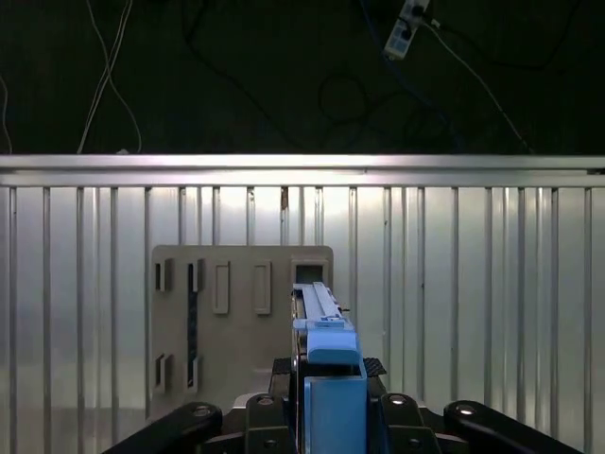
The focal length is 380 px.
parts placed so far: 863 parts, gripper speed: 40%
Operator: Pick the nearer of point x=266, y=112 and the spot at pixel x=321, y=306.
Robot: the spot at pixel x=321, y=306
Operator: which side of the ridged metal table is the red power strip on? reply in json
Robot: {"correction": "the power strip is white, not red", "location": "beyond the far edge of the table, towards the right"}
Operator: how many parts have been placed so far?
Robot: 863 parts have been placed so far.
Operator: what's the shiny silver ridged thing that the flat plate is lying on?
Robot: a grooved metal table surface
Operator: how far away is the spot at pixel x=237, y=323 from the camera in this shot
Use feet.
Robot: ~1.4ft
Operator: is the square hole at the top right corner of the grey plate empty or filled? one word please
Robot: unsure
